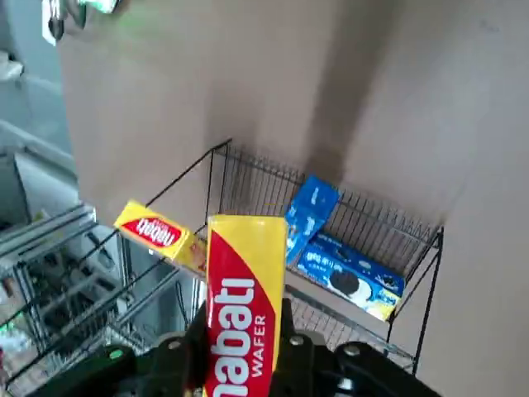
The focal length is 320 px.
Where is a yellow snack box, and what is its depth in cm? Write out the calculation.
Location: (144, 225)
Edges: (157, 251), (173, 221)
Size in pixels = sqrt((173 - 157)^2 + (251 - 221)^2) = 34 px
Real size ≈ 3.8 cm
Depth = focal length * real size / size in pixels = 320 * 3.8 / 34 = 35.8 cm
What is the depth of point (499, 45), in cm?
37.2
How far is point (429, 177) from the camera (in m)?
0.468
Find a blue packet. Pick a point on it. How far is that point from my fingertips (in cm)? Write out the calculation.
Where the fingertips would meet: pixel (248, 312), depth ≈ 15.6 cm
Blue packet: pixel (312, 204), depth ≈ 45.3 cm
Forward = object depth - fingertip depth = 45.3 - 15.6 = 29.7 cm
Right of the fingertips ≈ 7.5 cm
Down from the fingertips ≈ -4.8 cm
Total distance = sqrt(forward^2 + right^2 + down^2) = sqrt(29.7^2 + 7.5^2 + (-4.8)^2) = 31.0 cm
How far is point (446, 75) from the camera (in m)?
0.407
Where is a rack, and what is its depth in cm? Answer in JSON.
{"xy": [249, 184], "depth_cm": 62.9}
